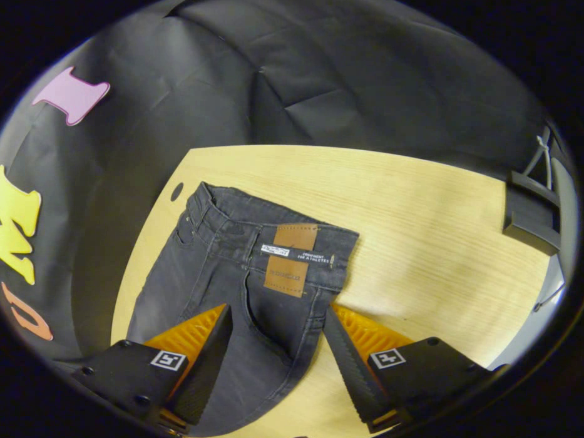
Given 300 mm, is the spot at (x=389, y=253) nearer the camera than that?
[A] No [B] Yes
-> [B] Yes
From this vantage point, how far off is the spot at (x=262, y=333)?
[A] 248 mm [B] 433 mm [C] 141 mm
-> [C] 141 mm
I'd like the distance from the camera to the spot at (x=334, y=106).
[A] 619 mm [B] 2134 mm [C] 1149 mm [D] 333 mm
-> [A] 619 mm
Any idea how far the spot at (x=262, y=333) is from the spot at (x=281, y=120)?
[A] 763 mm [B] 469 mm
-> [A] 763 mm
What is the depth value of the spot at (x=422, y=161)?
[A] 147 mm [B] 271 mm
-> [A] 147 mm
If you measured straight from the spot at (x=422, y=161) to the spot at (x=244, y=81) with a ruler, what would you get?
[A] 418 mm [B] 617 mm
-> [B] 617 mm
whats closer to the camera the spot at (x=289, y=301) or the spot at (x=244, y=81)
[A] the spot at (x=244, y=81) [B] the spot at (x=289, y=301)
-> [B] the spot at (x=289, y=301)
Is the spot at (x=281, y=120) less than 1000 mm from the camera?
[A] Yes [B] No
-> [A] Yes
